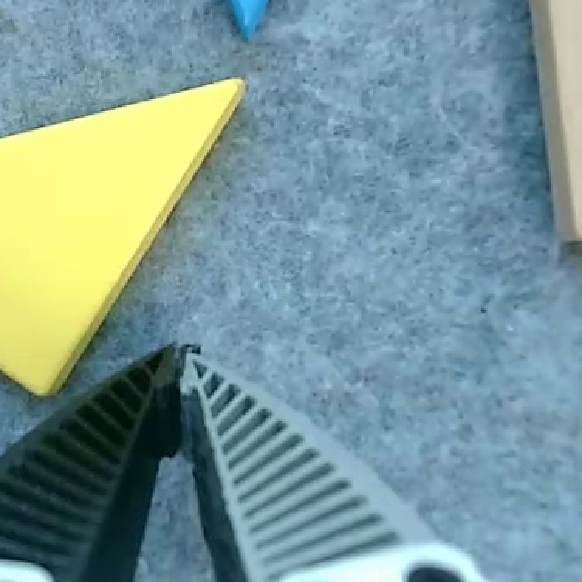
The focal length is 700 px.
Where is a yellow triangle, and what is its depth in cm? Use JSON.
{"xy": [19, 237], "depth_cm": 12.5}
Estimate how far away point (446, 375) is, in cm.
12.4
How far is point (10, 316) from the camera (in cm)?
12.4
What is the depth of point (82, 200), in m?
0.12
